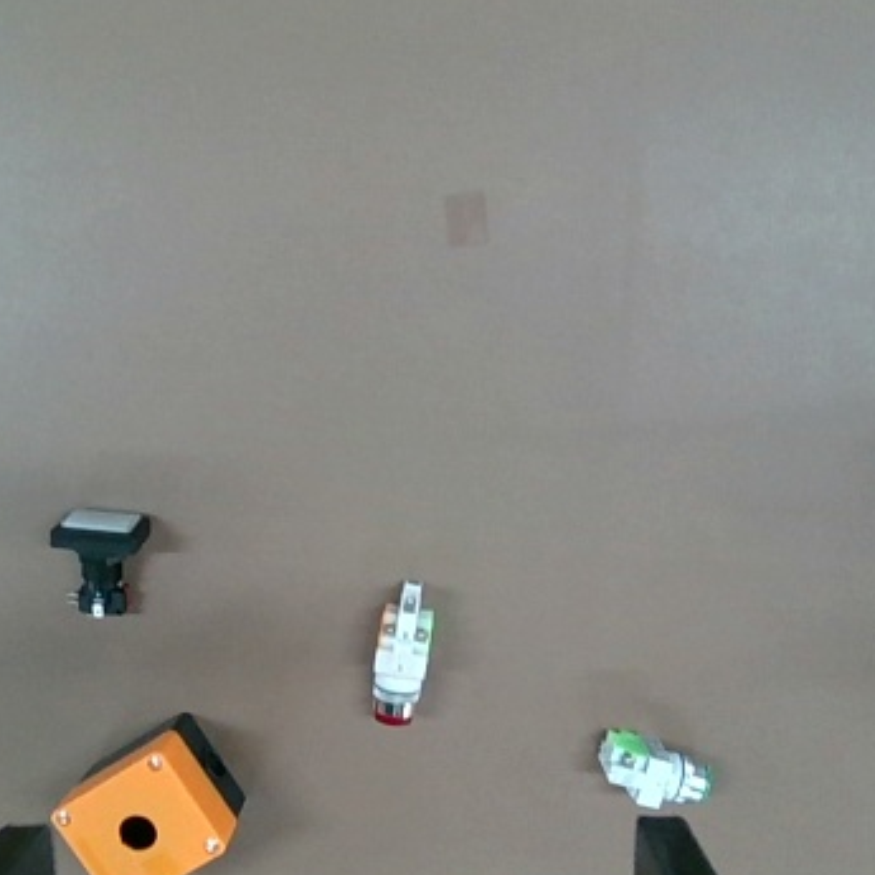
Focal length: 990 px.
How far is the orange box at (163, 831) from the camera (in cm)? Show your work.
Physical span ≈ 7.8 cm
Edge pixels: (115, 758), (190, 872)
Apparent span = √((190 − 115)² + (872 − 758)²) = 136 px
Depth = focal length × physical span ÷ apparent span = 990 × 7.8 ÷ 136 = 56.8 cm
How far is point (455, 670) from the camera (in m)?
0.605
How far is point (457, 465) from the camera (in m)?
0.586
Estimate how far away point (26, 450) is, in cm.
59.3
